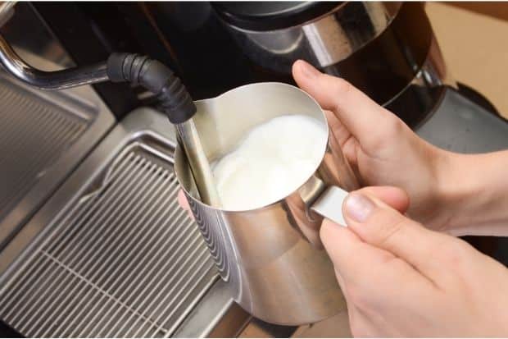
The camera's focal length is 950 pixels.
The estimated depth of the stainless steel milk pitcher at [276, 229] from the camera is 51 centimetres.
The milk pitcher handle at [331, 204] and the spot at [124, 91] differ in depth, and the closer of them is the milk pitcher handle at [331, 204].
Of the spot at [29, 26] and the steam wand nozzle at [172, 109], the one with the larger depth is the spot at [29, 26].
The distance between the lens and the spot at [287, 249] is 52 centimetres.
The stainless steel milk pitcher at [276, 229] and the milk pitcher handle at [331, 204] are 3 centimetres apart.
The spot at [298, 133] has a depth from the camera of 56 centimetres.
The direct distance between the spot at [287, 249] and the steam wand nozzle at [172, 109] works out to 10 centimetres.
